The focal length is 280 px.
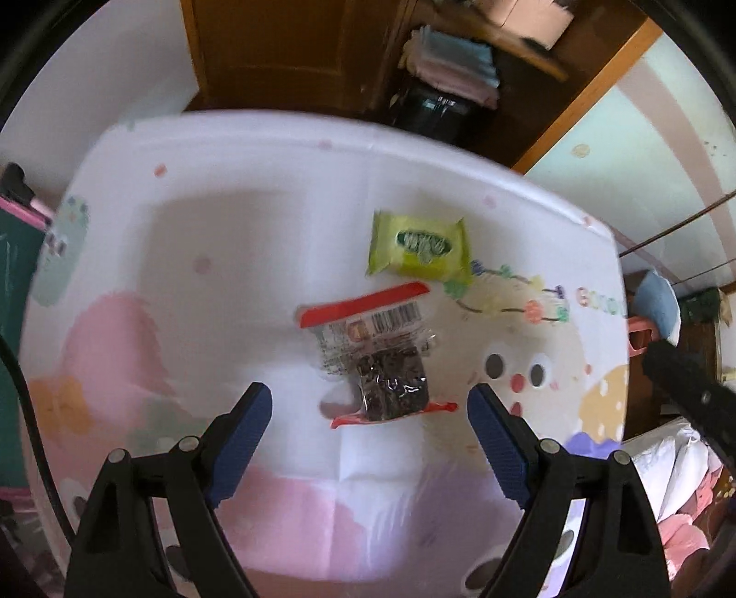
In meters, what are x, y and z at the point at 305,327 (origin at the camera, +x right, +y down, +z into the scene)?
(-0.037, 0.009, 0.170)

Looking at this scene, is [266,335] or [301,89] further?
[301,89]

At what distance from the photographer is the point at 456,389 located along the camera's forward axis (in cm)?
17.7

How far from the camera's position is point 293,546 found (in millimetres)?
137

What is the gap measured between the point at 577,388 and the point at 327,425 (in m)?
0.216

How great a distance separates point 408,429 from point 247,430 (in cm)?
10.8

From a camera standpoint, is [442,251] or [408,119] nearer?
[442,251]

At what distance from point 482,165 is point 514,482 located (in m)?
0.259

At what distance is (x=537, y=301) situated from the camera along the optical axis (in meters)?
0.205

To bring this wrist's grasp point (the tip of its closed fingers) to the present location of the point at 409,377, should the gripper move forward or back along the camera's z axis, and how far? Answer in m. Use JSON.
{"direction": "forward", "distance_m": 0.033}

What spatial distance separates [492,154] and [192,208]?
2.605ft

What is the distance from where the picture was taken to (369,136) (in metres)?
0.212

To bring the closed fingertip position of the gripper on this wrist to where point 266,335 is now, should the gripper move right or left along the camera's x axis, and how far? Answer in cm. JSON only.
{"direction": "left", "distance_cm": 6.1}

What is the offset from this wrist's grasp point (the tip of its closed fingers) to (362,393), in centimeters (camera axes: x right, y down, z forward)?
(-0.2, 1.3, 3.4)

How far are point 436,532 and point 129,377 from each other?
0.794 ft

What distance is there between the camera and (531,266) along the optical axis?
21.1 centimetres

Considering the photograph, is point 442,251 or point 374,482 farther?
point 442,251

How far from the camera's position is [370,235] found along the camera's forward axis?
0.190 meters

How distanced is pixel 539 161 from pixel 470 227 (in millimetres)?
605

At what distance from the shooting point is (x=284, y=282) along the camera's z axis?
0.569 ft

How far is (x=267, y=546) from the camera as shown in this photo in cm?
13.3

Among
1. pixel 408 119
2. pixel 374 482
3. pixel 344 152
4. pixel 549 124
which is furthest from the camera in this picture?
pixel 408 119

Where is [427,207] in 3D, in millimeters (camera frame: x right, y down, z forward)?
(47, -80, 203)

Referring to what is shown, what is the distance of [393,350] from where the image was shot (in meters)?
0.173

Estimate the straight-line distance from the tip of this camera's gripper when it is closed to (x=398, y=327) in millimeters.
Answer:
58

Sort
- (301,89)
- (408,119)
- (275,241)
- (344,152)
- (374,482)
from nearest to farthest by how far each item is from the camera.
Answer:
(374,482) < (275,241) < (344,152) < (408,119) < (301,89)

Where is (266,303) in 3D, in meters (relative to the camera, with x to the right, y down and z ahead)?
(-0.062, -0.005, 0.169)
